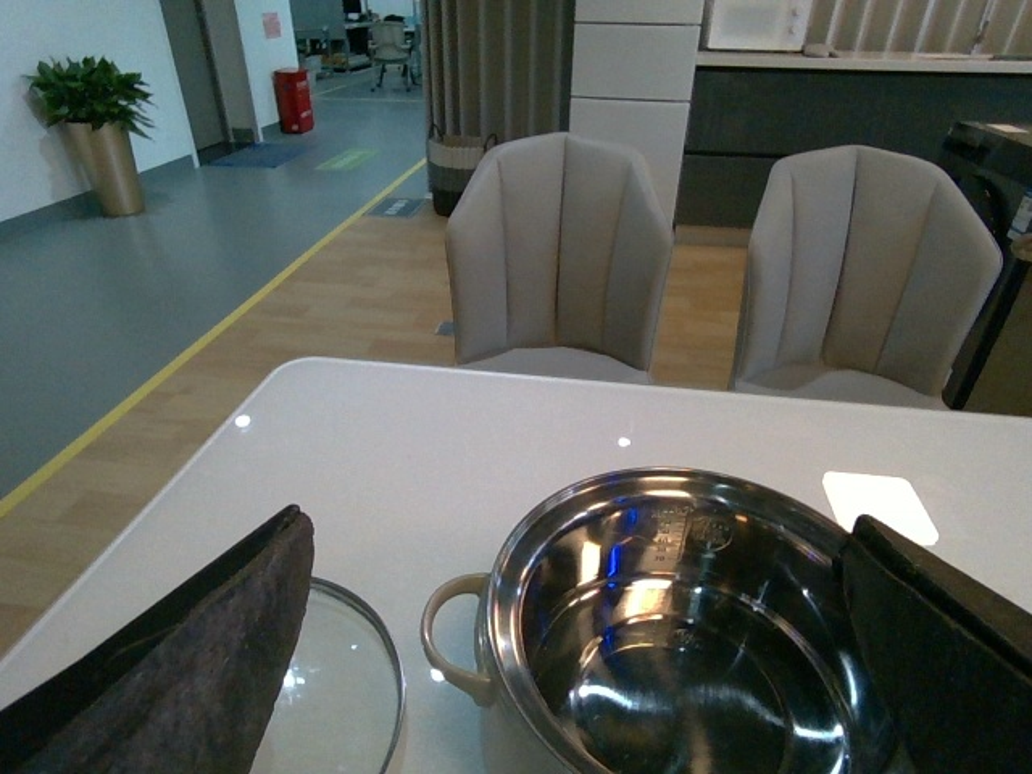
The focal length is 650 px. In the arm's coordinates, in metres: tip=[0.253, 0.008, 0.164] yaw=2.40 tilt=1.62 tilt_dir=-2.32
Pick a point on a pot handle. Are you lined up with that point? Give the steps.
Pot handle: pixel (474, 684)
Spot straight below the gripper: below the image
Error right in the image ≈ -0.025 m
Error up in the image ≈ 0.150 m
Image right, in the arm's axes = (cos(yaw), sin(yaw)) = (cos(2.40), sin(2.40)) = (-0.737, 0.675)
Image up, in the arm's axes = (-sin(yaw), cos(yaw)) = (-0.675, -0.737)
Move = error right × image right + error up × image up = -0.025 × (-0.737, 0.675) + 0.150 × (-0.675, -0.737) = (-0.083, -0.127) m
Goal = tip + move = (0.253, 0.008) + (-0.083, -0.127) = (0.170, -0.119) m
Distance to move = √((-0.083)² + (-0.127)²) = 0.152 m
Lined up (within 0.02 m)? 0.152 ≥ 0.02, so no
